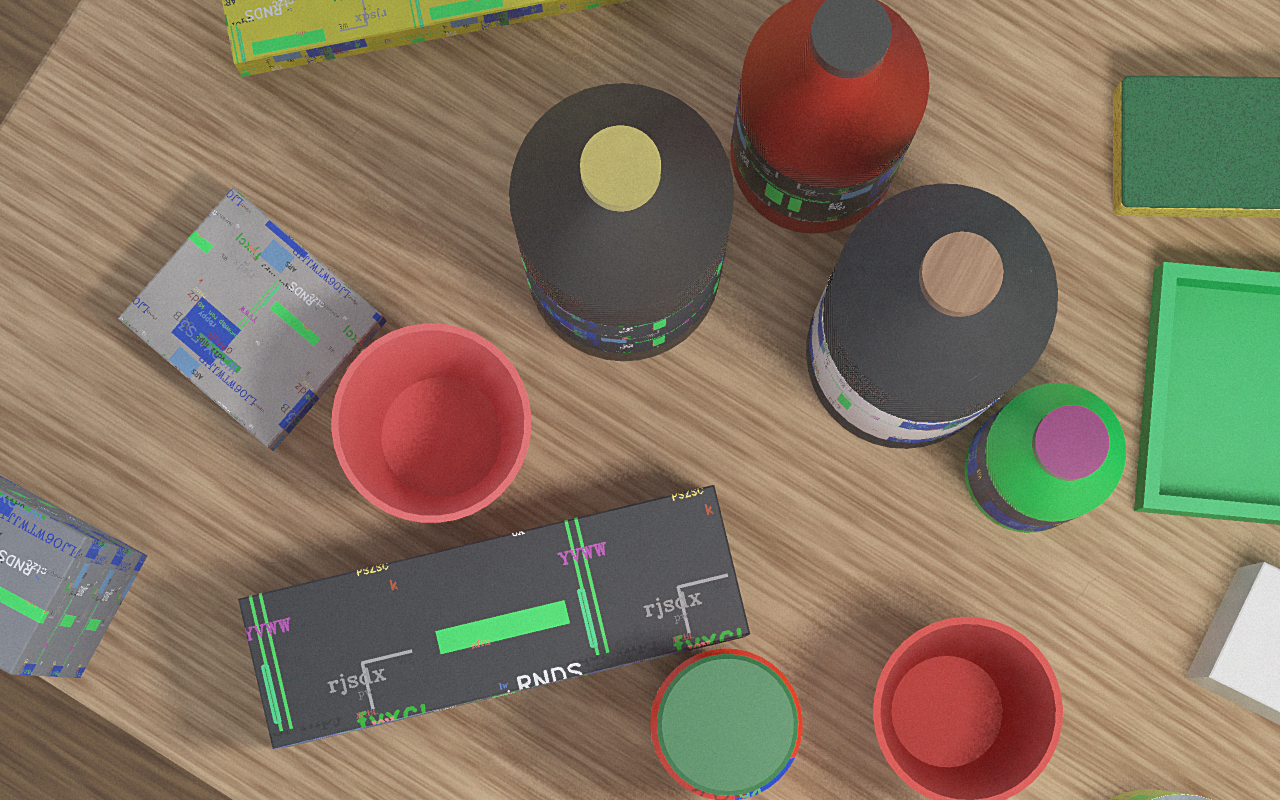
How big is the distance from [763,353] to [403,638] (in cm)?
21.5

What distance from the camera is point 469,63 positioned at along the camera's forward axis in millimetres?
1706

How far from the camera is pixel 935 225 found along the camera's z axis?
1.427 meters

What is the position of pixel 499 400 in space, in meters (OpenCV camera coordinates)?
(-0.062, 0.000, 1.666)

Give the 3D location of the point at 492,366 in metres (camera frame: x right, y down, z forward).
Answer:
(-0.064, -0.015, 1.630)

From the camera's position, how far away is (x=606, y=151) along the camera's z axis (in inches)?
54.68

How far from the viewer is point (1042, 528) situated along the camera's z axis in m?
1.647

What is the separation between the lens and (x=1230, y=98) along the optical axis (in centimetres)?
166.8

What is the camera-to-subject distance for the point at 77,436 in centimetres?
169.2

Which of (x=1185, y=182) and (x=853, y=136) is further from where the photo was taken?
(x=1185, y=182)

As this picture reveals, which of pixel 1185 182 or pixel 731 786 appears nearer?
pixel 731 786

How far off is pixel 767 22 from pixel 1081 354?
0.267 metres

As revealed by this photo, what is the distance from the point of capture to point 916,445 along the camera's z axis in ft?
5.495

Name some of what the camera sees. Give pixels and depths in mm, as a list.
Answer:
- box (253, 319): 1669 mm
- cup (968, 710): 1678 mm

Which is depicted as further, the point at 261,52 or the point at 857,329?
the point at 261,52

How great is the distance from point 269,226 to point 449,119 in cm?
9.8

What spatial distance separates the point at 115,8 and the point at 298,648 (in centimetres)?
31.3

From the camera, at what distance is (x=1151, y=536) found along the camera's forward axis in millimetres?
1688
